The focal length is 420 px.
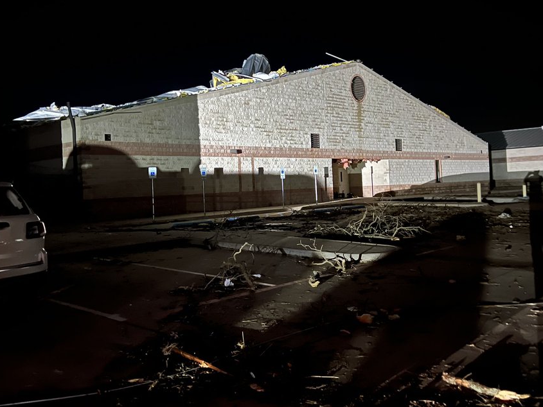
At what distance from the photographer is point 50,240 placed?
535 inches

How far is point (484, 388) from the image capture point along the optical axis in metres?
3.38

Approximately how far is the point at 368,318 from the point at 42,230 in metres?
4.65

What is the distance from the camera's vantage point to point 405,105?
3401 cm

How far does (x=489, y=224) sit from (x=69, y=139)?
56.3 ft

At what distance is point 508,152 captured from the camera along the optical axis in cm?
5154

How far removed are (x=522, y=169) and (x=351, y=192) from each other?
92.2 feet

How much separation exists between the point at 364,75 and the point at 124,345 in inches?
1180

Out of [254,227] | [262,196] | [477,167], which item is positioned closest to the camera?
[254,227]

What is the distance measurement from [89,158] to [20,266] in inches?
568

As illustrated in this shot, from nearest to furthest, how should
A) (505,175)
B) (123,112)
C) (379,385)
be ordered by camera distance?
1. (379,385)
2. (123,112)
3. (505,175)

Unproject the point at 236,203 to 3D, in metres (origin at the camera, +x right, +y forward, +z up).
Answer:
(-2.05, 24.48, 0.02)

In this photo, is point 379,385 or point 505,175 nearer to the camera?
point 379,385

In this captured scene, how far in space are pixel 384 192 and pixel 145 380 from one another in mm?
29602

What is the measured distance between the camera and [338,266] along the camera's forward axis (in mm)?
8018

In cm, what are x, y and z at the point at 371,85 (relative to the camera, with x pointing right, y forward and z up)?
(757, 3169, 901)

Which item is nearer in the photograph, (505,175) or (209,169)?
(209,169)

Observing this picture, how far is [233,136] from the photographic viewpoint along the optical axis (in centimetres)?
2414

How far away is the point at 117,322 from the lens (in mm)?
5522

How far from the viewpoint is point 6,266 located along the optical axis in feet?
18.1

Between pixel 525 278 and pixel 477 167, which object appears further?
pixel 477 167

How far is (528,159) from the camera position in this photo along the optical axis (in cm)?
4995

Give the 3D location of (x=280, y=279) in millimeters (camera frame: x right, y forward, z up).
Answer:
(155, 7568, -1326)
